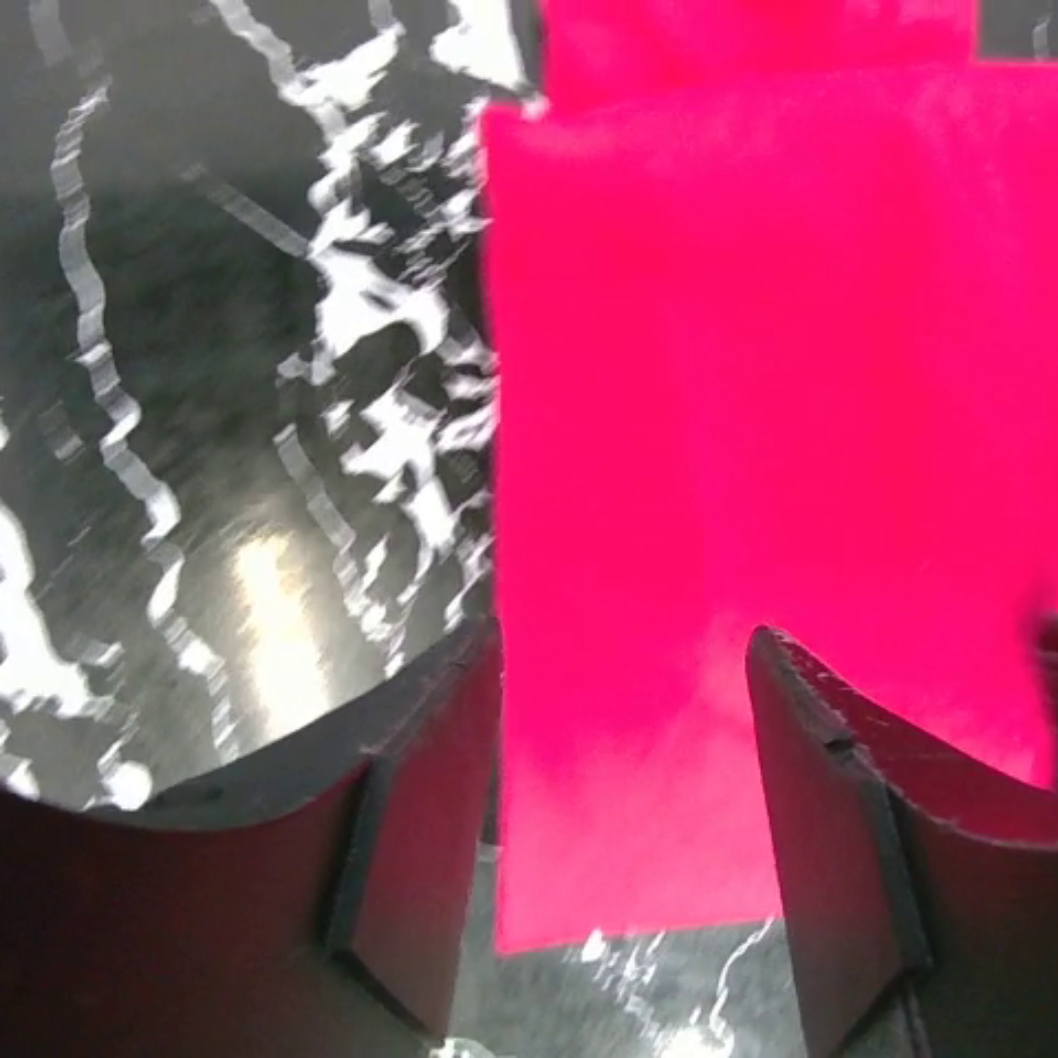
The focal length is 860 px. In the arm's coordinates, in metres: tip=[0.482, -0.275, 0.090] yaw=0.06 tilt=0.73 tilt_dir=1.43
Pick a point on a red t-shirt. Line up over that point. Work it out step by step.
Red t-shirt: at (810, 353)
Going straight down, the gripper lands at: (585, 583)
Error right in the picture ≈ 0.051 m
Error up in the picture ≈ 0.054 m
Picture right, in the arm's axes = (cos(yaw), sin(yaw)) = (cos(0.06), sin(0.06)) = (0.998, 0.060)
Picture up, in the arm's axes = (-sin(yaw), cos(yaw)) = (-0.060, 0.998)
Move = error right × picture right + error up × picture up = 0.051 × (0.998, 0.060) + 0.054 × (-0.060, 0.998) = (0.048, 0.057) m
New position = tip + move = (0.482, -0.275) + (0.048, 0.057) = (0.530, -0.218) m
Distance to move = √(0.048² + 0.057²) = 0.075 m
Already lined up (within 0.02 m)? 0.075 ≥ 0.02, so no
